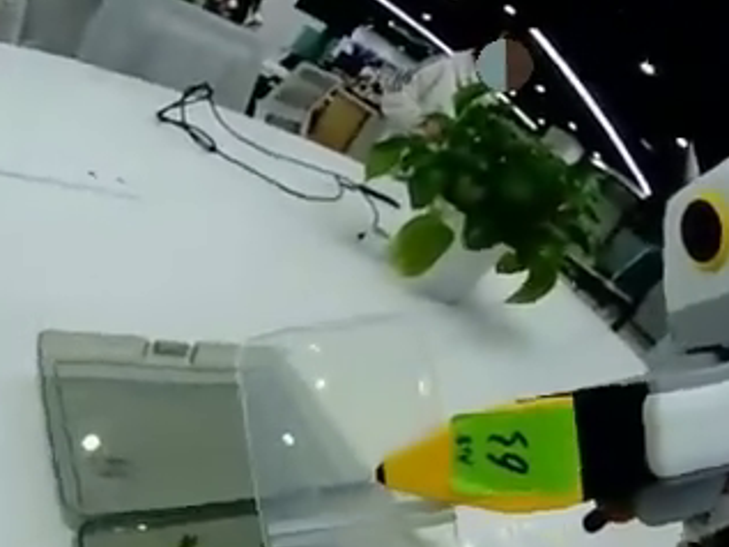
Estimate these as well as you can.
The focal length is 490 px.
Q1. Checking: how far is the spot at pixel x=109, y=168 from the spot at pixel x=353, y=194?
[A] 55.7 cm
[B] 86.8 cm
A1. A

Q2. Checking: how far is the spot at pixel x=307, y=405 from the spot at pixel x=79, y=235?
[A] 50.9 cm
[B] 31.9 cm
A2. B

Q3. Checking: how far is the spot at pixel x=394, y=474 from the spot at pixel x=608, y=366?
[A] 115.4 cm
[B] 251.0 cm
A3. A

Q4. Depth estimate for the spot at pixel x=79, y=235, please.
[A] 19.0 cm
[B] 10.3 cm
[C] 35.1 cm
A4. C

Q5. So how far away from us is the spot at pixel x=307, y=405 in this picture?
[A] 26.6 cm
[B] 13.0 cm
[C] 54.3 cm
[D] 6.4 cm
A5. B

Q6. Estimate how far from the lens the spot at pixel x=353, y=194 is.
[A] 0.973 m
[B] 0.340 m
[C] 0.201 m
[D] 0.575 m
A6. A

